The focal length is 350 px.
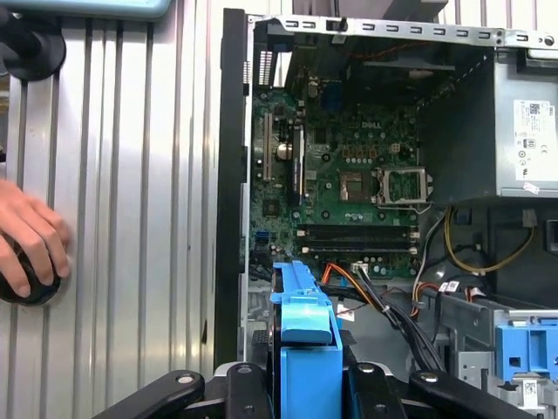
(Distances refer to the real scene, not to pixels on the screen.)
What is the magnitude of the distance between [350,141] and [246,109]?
0.203m

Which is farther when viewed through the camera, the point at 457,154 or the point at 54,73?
the point at 54,73

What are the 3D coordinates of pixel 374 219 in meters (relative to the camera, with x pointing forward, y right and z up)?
(0.454, 0.128, -0.008)

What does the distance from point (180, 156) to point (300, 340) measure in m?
0.386

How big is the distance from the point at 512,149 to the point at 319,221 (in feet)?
0.723

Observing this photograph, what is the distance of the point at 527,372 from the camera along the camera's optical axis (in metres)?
0.308

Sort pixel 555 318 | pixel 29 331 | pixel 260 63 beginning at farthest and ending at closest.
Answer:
pixel 29 331 → pixel 260 63 → pixel 555 318

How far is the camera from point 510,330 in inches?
11.87

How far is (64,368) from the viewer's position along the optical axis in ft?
1.422

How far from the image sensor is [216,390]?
0.109 m

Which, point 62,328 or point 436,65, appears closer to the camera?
point 436,65

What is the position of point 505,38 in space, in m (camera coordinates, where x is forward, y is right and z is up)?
(0.317, 0.212, 0.162)

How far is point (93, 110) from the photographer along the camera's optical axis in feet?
1.495

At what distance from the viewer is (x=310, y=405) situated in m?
0.115

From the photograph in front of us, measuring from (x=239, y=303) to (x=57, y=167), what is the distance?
33.2cm

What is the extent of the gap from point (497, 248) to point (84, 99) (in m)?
0.586

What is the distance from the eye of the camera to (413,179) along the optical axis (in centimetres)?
45.4

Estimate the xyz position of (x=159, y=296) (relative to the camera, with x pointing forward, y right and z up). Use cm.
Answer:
(44.8, -15.2, -10.7)

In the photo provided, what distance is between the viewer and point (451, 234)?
0.472 metres

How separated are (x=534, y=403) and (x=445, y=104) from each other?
32.1 centimetres

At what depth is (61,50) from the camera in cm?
45.3

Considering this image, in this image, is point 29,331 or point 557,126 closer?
point 557,126

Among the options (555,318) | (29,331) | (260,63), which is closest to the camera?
(555,318)
